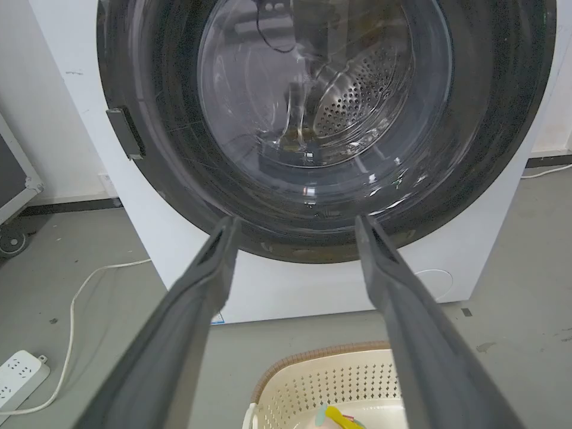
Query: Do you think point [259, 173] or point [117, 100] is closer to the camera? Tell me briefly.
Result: Looks like point [117, 100].
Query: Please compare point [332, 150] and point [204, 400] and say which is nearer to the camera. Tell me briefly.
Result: point [332, 150]
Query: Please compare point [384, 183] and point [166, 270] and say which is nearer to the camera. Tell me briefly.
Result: That would be point [384, 183].
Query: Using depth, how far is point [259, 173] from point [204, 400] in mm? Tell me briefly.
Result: ~432 millimeters
